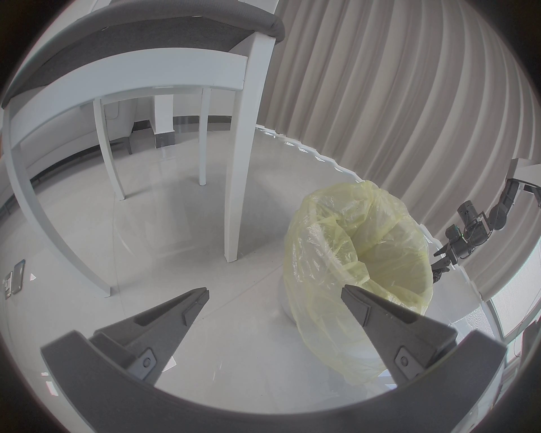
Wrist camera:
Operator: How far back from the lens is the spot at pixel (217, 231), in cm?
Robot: 42
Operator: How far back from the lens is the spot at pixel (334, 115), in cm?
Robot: 107
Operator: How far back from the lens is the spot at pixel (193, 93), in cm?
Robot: 116
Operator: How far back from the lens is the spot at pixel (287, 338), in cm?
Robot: 25
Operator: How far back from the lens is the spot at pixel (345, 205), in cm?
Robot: 21
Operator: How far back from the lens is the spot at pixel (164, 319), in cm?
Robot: 5
